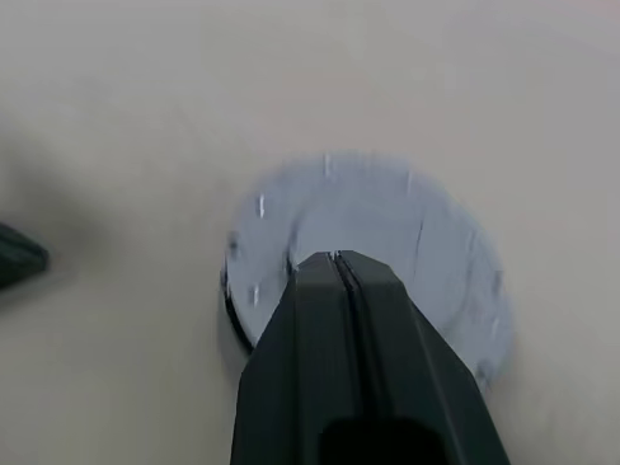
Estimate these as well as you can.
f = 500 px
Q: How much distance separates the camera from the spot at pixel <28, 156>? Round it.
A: Approximately 21 centimeters.
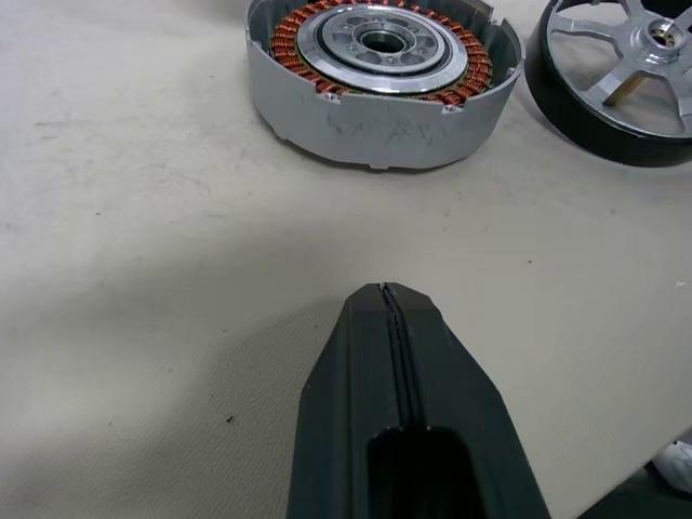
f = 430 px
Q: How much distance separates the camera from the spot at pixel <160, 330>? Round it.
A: Approximately 10 centimeters.
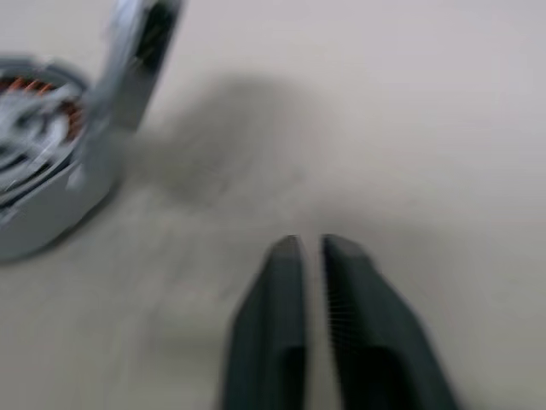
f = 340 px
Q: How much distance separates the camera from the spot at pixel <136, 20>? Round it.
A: Approximately 9 centimeters.
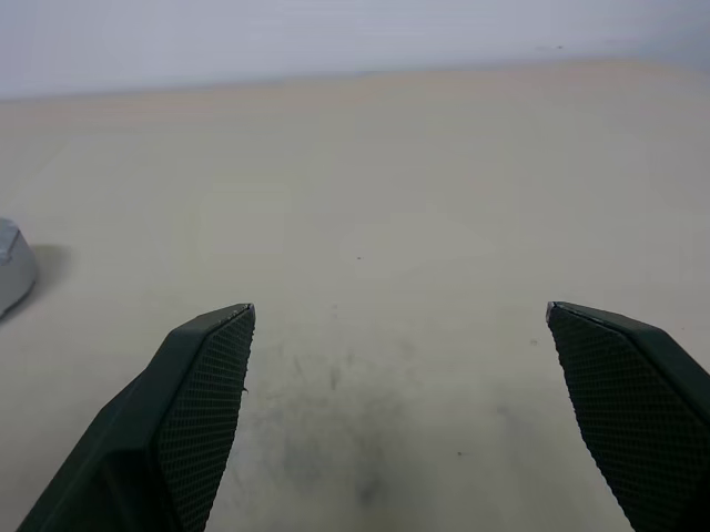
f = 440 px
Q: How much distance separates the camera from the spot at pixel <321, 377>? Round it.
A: Approximately 18 centimeters.
